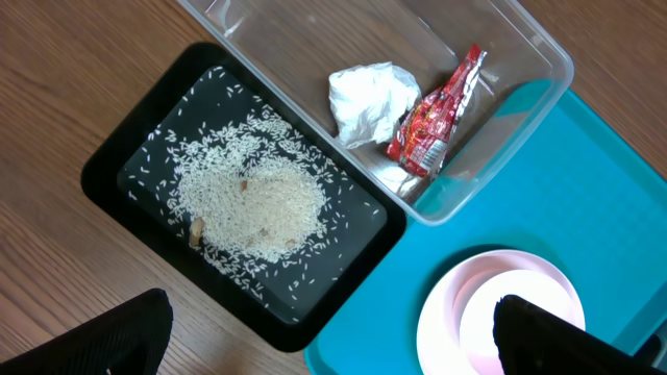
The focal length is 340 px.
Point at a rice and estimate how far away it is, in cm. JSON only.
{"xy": [251, 203], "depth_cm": 35.5}
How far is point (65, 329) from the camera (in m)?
0.353
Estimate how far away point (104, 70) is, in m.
0.345
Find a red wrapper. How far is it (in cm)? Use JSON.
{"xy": [438, 119], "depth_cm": 33.3}
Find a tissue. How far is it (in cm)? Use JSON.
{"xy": [365, 99], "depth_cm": 31.8}
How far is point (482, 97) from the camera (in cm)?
36.7
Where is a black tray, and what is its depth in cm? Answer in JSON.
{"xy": [115, 156], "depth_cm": 33.0}
